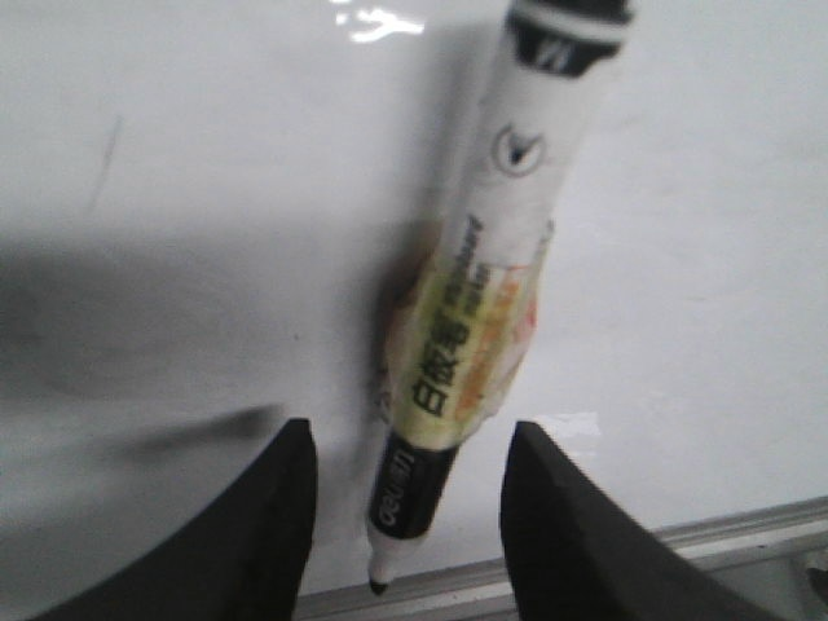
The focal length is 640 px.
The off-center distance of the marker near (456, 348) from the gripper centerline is 0.3 inches right.
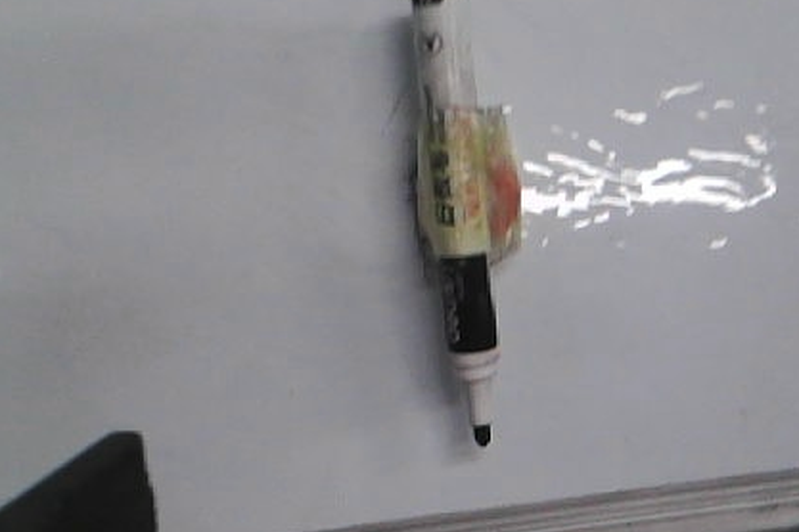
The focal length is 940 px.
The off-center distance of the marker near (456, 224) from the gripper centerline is 0.4 inches left.
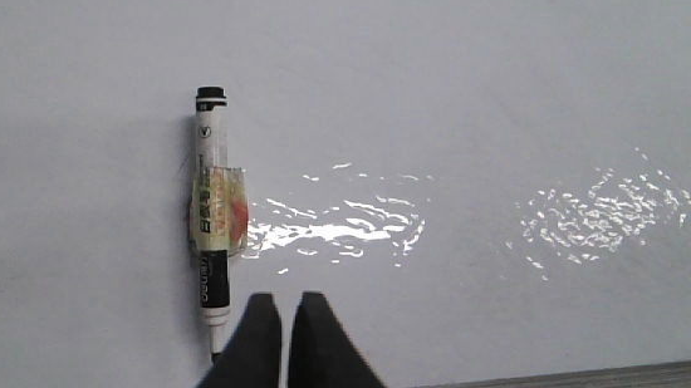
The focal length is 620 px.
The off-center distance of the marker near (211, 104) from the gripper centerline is 1.3 inches left.
